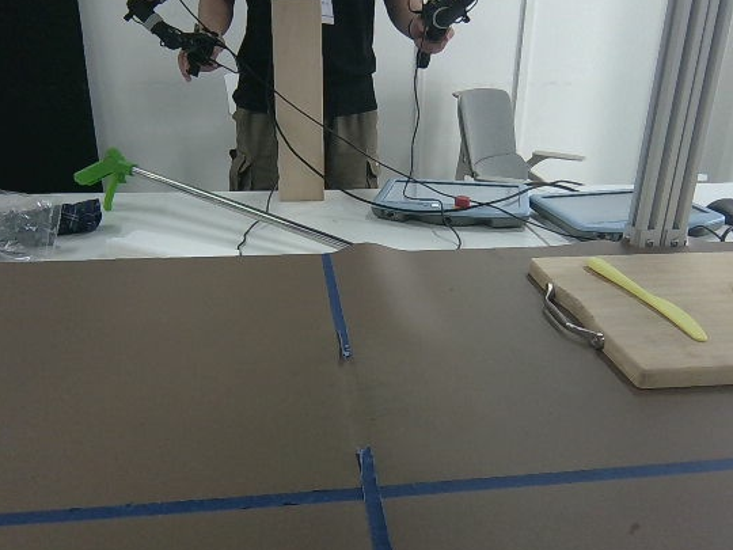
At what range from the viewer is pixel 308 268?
2.264 feet

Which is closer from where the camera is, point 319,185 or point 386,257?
point 386,257

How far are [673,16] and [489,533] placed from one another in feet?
1.910

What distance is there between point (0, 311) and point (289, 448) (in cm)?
34.6

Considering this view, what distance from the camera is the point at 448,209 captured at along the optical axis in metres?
1.161

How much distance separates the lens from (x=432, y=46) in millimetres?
1423

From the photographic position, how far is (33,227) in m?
0.973

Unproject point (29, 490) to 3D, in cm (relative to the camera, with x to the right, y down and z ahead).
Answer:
(-19.5, 12.5, 36.2)

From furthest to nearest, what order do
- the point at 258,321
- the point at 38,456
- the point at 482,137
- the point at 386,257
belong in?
the point at 482,137 → the point at 386,257 → the point at 258,321 → the point at 38,456

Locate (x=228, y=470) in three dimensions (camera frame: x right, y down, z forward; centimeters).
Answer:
(-8.3, 11.8, 38.2)

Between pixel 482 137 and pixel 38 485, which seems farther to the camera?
pixel 482 137

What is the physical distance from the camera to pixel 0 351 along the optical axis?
510 mm

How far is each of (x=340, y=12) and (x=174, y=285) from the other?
1.169 meters

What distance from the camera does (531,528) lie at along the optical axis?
340 millimetres

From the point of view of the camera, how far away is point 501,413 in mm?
440

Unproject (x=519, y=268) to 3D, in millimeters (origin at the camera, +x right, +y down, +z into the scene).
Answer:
(169, -7, 699)

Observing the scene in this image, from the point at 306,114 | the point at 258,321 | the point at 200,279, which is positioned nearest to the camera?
the point at 258,321

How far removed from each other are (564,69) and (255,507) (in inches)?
102.58

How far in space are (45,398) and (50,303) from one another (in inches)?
6.78

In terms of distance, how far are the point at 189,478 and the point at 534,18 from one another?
2.545 m

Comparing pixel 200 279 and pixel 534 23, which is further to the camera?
pixel 534 23

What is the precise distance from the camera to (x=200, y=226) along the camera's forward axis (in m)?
1.154

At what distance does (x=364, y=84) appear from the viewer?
165.2cm
